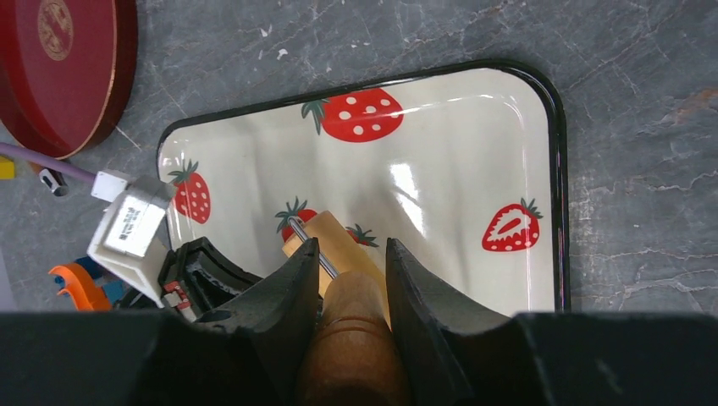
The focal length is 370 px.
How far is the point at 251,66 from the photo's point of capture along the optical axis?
1.028 feet

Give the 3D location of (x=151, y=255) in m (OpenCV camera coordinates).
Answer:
(-0.131, 0.032, 0.231)

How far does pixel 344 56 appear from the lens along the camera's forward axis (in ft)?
0.902

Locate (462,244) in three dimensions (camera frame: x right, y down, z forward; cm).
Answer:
(7.4, 2.8, 25.5)

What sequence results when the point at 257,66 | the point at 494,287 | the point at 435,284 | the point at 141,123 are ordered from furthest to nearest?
the point at 141,123
the point at 257,66
the point at 494,287
the point at 435,284

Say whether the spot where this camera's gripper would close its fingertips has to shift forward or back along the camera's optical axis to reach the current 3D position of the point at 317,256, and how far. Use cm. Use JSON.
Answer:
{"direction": "back", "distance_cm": 2.5}

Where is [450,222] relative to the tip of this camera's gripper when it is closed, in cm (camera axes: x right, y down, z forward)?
(6.7, -0.4, 10.7)

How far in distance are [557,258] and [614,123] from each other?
0.085 metres

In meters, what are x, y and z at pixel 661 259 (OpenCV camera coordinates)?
(0.176, 0.032, 0.209)

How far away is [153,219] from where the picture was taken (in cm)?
21.2

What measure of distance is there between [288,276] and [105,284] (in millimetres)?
469

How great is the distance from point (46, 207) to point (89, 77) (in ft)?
0.727

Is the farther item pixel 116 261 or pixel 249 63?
pixel 249 63

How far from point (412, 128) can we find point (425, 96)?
2.3cm

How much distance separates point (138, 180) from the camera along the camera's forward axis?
221 mm

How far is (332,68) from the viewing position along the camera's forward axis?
28.1cm

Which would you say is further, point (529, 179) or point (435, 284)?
point (529, 179)

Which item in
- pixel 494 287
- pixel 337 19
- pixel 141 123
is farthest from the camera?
pixel 141 123

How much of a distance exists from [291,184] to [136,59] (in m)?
0.228

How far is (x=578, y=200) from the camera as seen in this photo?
22.3 centimetres

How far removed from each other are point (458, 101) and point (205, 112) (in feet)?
0.777

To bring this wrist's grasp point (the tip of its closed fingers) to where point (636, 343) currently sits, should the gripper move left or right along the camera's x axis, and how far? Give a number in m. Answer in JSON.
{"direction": "right", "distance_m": 0.026}

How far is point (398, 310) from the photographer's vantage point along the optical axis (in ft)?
0.305

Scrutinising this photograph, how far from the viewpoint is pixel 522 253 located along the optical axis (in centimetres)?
23.9

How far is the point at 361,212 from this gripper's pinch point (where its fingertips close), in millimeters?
138

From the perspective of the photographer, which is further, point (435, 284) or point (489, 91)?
point (489, 91)

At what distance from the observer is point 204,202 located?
36.1 cm
